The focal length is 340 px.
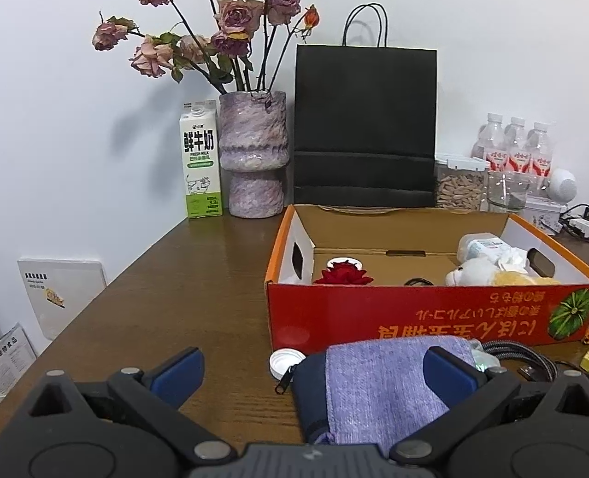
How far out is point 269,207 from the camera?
655 mm

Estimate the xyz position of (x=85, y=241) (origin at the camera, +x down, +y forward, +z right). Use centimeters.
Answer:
(-0.3, 86.3, -60.2)

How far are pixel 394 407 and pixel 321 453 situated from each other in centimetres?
12.9

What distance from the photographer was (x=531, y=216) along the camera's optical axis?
55.9 centimetres

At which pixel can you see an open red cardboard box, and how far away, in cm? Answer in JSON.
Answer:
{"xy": [432, 321], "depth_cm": 25.5}

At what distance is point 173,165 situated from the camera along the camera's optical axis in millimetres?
758

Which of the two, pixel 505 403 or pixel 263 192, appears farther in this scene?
pixel 263 192

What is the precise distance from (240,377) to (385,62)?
21.32 inches

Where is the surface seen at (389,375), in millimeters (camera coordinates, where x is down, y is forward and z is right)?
(83, 193, 57)

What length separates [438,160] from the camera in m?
0.58

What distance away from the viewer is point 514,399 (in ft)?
0.24

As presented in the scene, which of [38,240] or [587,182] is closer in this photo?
[587,182]

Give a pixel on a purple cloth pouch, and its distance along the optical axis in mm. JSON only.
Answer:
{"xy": [382, 385], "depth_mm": 186}

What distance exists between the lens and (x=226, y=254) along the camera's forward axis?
50.0 centimetres

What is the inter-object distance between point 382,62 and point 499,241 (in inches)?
14.19

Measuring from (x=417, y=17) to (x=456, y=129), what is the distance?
0.26 meters

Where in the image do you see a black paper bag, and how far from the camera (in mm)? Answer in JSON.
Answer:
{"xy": [366, 127], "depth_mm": 576}

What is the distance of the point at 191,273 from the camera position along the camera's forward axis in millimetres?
445

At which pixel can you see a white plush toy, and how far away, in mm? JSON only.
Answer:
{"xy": [479, 272], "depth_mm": 314}

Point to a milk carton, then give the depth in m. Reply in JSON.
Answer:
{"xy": [201, 164], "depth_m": 0.646}

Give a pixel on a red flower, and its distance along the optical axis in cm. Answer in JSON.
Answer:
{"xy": [344, 275], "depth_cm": 35.3}

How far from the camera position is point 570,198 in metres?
0.59

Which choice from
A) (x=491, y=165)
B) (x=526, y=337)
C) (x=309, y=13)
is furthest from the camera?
(x=491, y=165)
